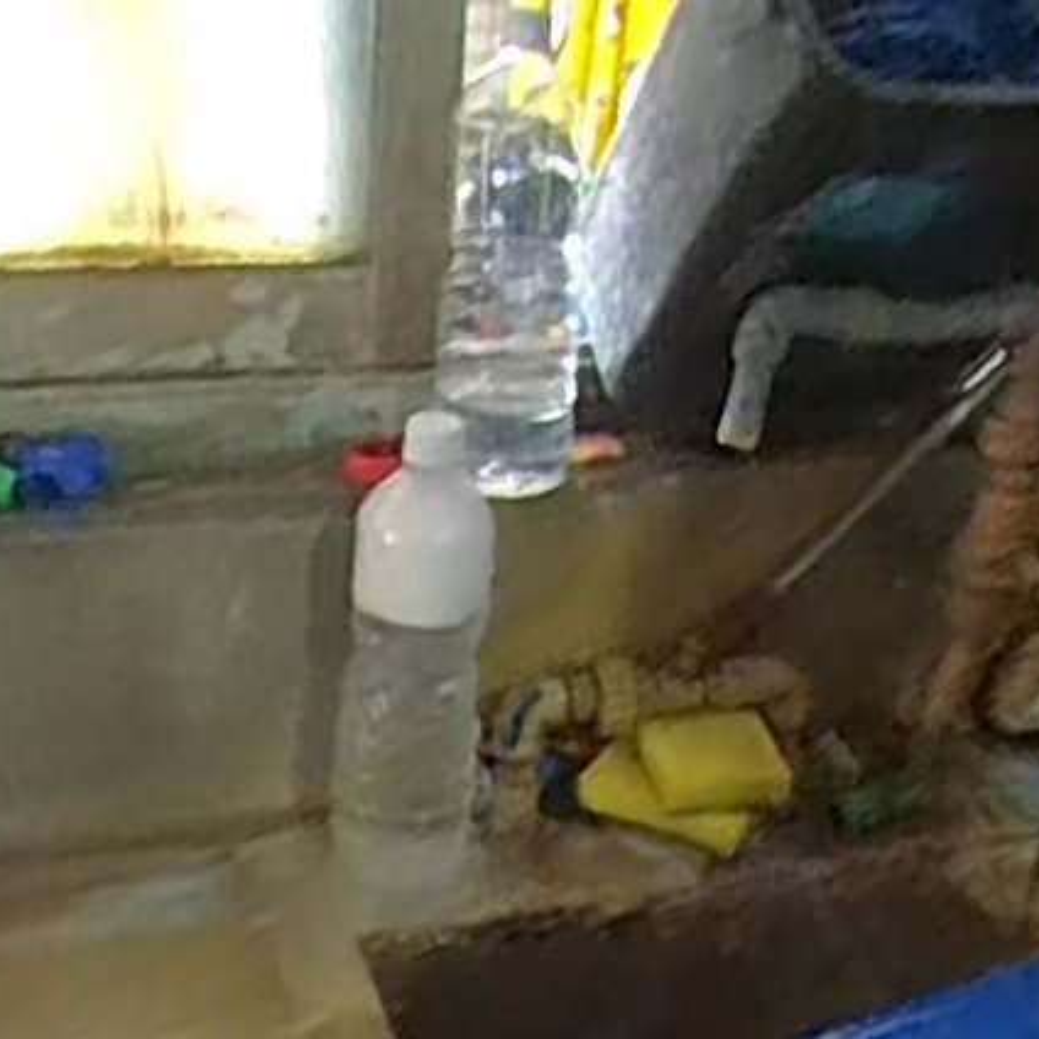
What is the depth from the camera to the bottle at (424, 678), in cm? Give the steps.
Opposite edges: (428, 408), (393, 887)
Actual span across the line of sight ~ 27.1 cm
Span in the image = sqrt((428 - 393)**2 + (887 - 408)**2) = 480 px
Focal length ~ 1920 px
Depth = focal length * actual span / span in the image = 1920 * 27.1 / 480 = 108.4 cm
